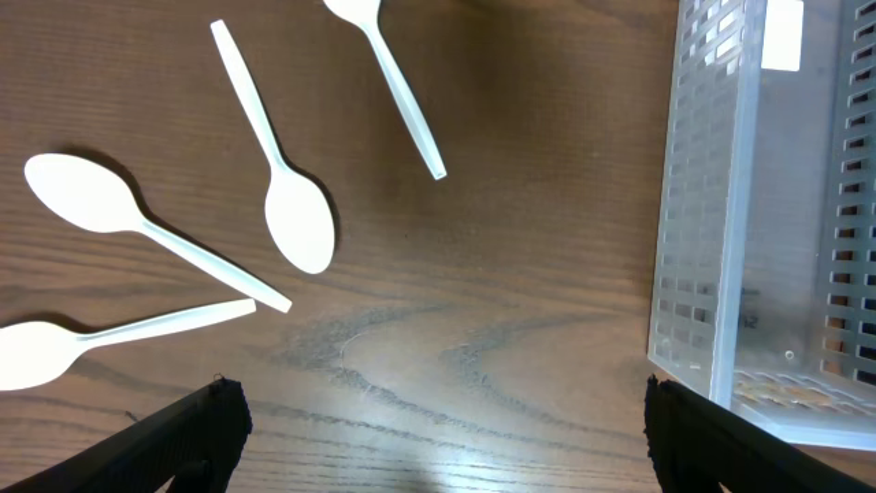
The white handle at <208, 262> sits 23 centimeters from the gripper's fingertips.
Laterally, the white plastic spoon at <41, 348> lies away from the gripper tips by 24 centimeters to the left.
